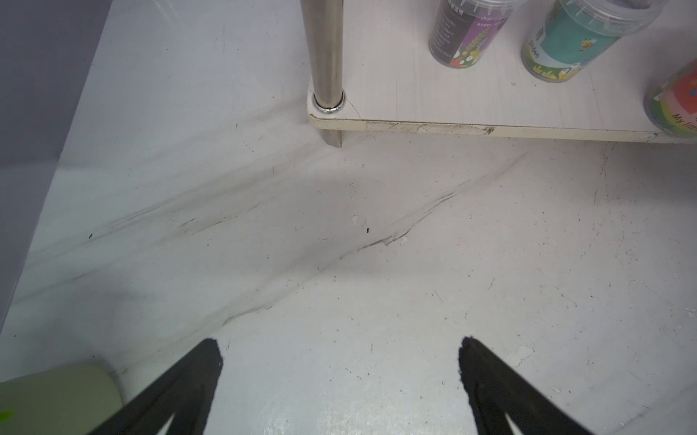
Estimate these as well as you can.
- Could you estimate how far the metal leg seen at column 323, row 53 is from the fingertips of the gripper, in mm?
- 171 mm
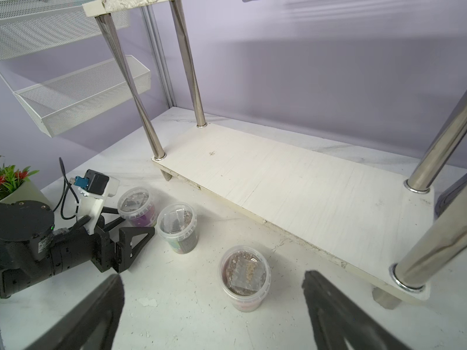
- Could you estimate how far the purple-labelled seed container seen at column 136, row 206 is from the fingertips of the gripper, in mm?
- 331 mm
